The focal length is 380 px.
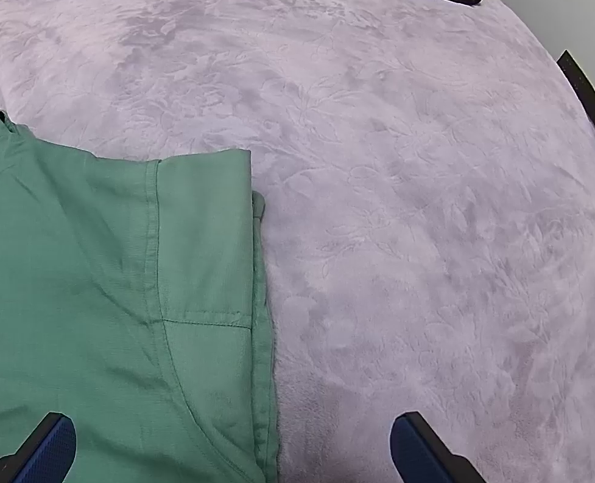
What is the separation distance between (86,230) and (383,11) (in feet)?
1.402

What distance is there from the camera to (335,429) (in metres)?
0.217

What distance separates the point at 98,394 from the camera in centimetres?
20.4

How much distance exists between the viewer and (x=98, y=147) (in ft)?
0.969

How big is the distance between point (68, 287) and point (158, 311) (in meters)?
0.075

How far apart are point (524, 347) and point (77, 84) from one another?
0.483 meters

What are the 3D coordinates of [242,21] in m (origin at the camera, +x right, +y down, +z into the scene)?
(-0.049, -0.249, 0.366)

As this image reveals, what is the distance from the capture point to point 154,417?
0.665ft

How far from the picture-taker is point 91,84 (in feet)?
1.050

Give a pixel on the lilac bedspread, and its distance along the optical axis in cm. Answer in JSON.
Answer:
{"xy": [424, 198], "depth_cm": 30.5}

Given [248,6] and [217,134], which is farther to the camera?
[248,6]

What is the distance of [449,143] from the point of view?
336 millimetres

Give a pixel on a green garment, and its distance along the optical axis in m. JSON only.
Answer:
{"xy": [114, 333], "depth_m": 0.226}

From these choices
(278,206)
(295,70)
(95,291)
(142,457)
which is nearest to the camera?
(142,457)

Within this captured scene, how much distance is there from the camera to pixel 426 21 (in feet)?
1.326

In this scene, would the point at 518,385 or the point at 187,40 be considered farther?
the point at 187,40

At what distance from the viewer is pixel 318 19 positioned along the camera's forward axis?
1.260ft

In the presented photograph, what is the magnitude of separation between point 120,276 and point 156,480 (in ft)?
0.473

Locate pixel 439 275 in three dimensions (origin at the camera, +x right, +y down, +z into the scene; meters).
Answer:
(0.110, 0.023, 0.273)
